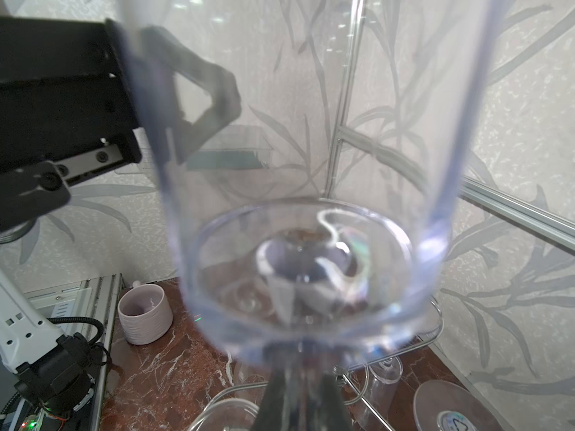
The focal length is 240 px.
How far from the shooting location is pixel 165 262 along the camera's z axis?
30.90 inches

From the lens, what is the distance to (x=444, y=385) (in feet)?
0.71

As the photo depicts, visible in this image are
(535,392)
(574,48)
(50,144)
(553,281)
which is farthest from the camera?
(535,392)

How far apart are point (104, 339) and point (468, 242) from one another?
0.85 meters

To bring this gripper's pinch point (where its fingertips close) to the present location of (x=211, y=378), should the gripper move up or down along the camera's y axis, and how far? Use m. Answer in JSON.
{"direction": "down", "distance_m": 0.272}

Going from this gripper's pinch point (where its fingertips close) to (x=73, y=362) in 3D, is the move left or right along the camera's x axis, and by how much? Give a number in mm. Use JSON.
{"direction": "left", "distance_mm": 352}

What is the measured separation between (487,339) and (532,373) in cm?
8.2

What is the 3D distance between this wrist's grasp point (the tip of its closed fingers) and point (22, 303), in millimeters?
477

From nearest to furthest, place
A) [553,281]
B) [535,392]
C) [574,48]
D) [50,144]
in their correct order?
[50,144] → [574,48] → [553,281] → [535,392]

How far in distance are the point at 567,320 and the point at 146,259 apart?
98.2 cm

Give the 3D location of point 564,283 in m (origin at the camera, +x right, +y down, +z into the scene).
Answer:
(0.477, 0.109, 0.393)

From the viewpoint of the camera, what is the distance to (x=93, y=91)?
0.13 meters

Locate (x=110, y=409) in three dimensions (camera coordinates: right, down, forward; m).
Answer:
(-0.331, 0.341, 0.467)

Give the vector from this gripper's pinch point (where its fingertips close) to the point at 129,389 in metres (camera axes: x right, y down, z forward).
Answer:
(-0.316, 0.273, 0.401)

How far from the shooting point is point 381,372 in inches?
12.01

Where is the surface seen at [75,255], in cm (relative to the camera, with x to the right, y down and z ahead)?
(-56.5, 10.0, 67.5)

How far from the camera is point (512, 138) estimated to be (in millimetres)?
434

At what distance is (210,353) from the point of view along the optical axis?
0.56 meters

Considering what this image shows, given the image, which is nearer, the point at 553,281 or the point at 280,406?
the point at 280,406

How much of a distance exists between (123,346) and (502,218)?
84.9 cm

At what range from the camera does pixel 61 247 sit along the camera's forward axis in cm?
65.5

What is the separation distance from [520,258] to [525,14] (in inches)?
15.81

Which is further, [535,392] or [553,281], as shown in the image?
[535,392]

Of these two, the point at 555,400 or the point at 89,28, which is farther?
the point at 555,400

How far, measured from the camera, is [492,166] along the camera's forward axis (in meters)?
0.47

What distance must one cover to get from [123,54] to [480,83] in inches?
23.77

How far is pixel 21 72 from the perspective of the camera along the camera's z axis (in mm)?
103
